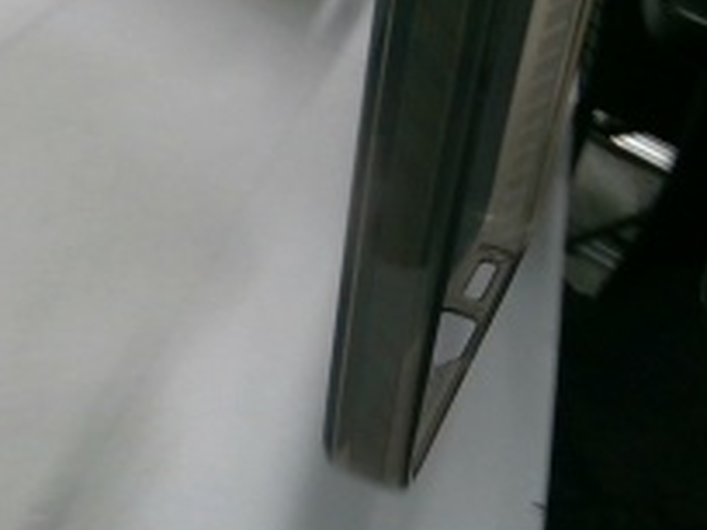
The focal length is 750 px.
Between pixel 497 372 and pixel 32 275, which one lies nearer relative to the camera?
pixel 32 275

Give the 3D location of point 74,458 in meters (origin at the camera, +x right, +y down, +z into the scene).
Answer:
(-0.061, 0.042, 0.162)

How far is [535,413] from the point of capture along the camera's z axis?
0.229 meters

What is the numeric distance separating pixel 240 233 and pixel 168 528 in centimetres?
8.9

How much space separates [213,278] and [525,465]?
0.329ft

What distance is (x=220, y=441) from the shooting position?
18.0cm

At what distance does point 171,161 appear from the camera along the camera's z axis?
228mm

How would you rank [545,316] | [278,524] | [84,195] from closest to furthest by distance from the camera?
1. [278,524]
2. [84,195]
3. [545,316]

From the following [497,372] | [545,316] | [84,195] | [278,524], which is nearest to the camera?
[278,524]

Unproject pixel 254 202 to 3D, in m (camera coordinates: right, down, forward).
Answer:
(-0.031, -0.020, 0.232)

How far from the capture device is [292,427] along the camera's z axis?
0.191m

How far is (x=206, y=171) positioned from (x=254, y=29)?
86 mm

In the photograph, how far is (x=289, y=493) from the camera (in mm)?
180

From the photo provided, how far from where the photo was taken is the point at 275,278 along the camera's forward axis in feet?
0.714

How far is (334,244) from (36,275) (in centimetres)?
9.1

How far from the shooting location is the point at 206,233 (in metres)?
0.216

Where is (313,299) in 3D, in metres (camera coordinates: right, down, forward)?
(-0.012, 0.010, 0.219)

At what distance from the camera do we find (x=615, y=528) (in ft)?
0.759

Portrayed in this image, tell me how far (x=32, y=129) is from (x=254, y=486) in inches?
4.73

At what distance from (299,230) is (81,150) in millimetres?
70

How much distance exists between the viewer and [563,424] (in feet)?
0.877

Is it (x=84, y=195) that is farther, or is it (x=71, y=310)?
(x=84, y=195)

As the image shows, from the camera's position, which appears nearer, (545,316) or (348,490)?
(348,490)
